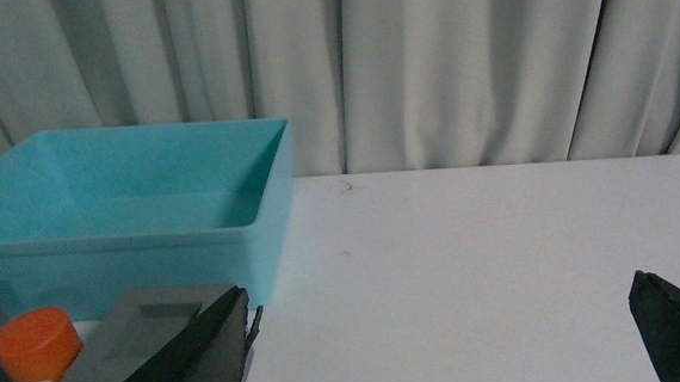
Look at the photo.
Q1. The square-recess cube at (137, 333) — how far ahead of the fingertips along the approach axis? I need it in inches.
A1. 6.7 in

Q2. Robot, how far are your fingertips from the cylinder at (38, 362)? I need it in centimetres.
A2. 35.3 cm

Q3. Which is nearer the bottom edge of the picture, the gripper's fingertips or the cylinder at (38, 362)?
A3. the cylinder at (38, 362)

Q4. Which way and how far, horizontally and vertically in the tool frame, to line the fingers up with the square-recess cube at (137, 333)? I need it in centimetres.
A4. 19.0 cm to the left and 20.1 cm down

